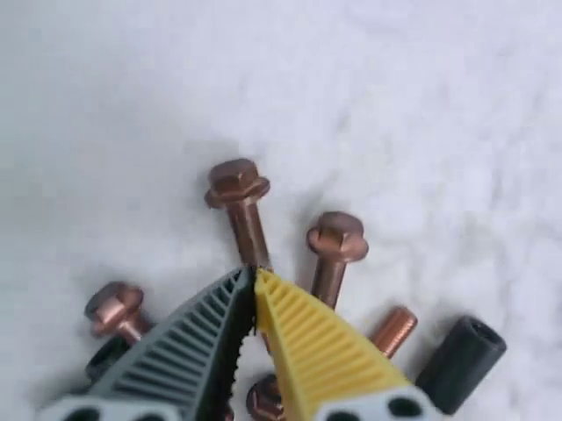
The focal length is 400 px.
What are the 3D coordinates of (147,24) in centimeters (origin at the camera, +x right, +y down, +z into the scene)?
(-4.7, -6.6, 13.8)

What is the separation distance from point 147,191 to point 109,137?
2.5cm

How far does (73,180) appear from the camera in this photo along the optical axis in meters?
0.15

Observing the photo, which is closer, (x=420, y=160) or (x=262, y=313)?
(x=262, y=313)

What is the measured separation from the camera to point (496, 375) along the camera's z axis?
0.629 ft

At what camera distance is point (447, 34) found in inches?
5.62

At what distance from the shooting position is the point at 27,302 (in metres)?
0.17

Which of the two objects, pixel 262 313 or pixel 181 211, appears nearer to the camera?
pixel 262 313

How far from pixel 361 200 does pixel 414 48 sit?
60mm

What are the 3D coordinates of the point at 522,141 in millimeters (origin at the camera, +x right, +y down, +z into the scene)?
(95, -28, 158)

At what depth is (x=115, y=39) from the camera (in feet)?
0.46

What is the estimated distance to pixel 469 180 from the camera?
0.16 meters

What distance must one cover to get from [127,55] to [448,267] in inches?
6.05

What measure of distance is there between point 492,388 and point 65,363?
0.20 metres

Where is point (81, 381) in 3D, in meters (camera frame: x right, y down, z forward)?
(-0.094, 0.079, 0.186)

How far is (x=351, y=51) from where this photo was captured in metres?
0.14

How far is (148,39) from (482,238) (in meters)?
0.15

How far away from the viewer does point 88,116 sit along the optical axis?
147 mm

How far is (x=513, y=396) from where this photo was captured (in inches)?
7.70

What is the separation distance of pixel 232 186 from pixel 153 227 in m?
0.04
